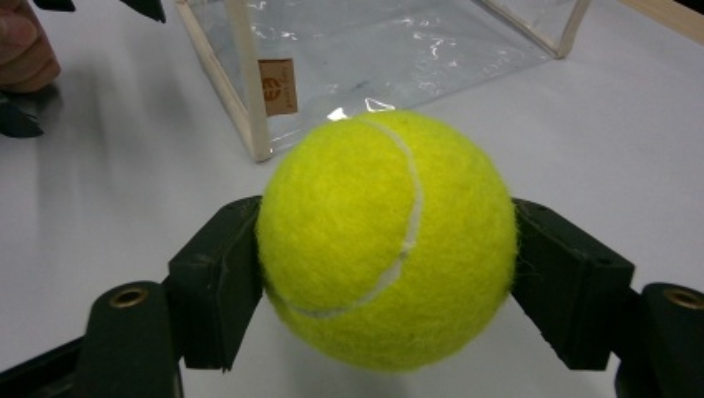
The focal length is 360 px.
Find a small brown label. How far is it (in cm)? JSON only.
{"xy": [278, 87], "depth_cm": 19.0}
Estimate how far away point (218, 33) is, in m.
0.285
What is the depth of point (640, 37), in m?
0.296
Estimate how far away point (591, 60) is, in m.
0.278
